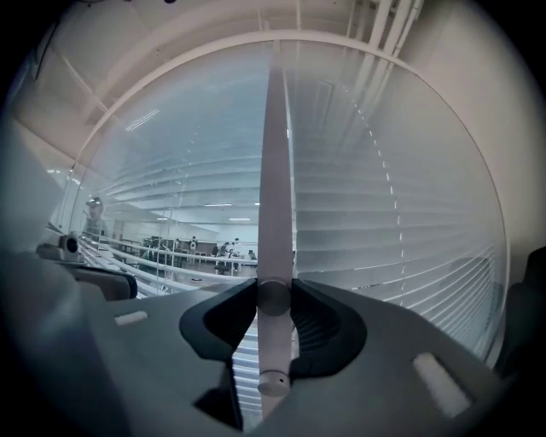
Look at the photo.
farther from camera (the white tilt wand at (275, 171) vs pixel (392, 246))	Pixel (392, 246)
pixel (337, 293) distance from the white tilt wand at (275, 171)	10.8 cm
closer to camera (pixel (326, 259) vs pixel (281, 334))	Pixel (281, 334)
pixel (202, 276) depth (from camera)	14.7 cm
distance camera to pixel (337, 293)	7.2 cm
